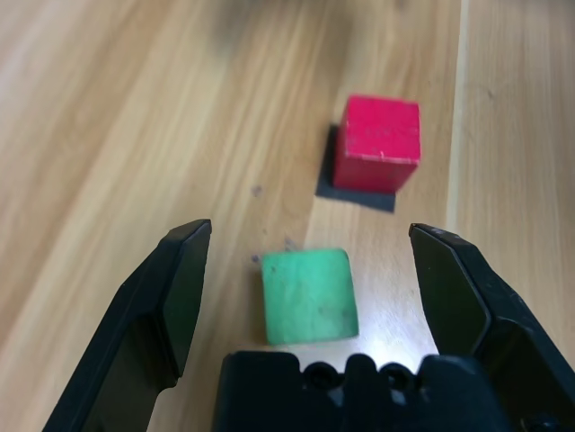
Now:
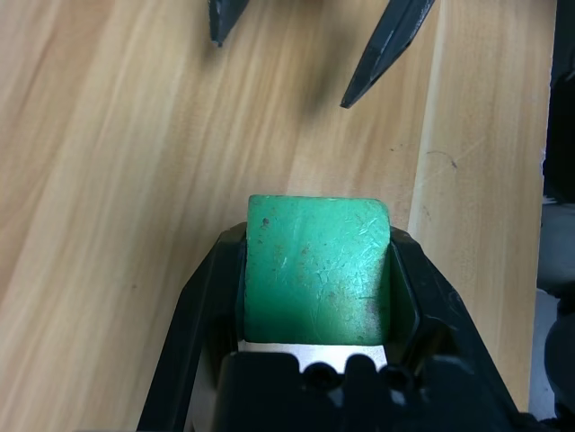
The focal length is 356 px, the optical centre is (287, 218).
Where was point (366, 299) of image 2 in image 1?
moved
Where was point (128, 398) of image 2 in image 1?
hidden
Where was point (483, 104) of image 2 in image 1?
[513, 47]
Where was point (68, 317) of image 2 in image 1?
[131, 213]
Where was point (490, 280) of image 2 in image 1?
[541, 192]
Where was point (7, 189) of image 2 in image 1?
[87, 111]
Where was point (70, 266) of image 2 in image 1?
[136, 172]
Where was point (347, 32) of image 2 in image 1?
out of view
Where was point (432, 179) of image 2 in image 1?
[471, 106]
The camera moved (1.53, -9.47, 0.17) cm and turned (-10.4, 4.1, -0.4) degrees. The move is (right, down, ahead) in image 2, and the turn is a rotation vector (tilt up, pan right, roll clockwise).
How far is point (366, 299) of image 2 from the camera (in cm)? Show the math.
In image 1: it moved, so can't triangulate
Estimated depth ≈ 9.4 cm
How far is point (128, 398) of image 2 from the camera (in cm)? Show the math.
In image 1: hidden, so can't triangulate
Estimated depth ≈ 18.9 cm
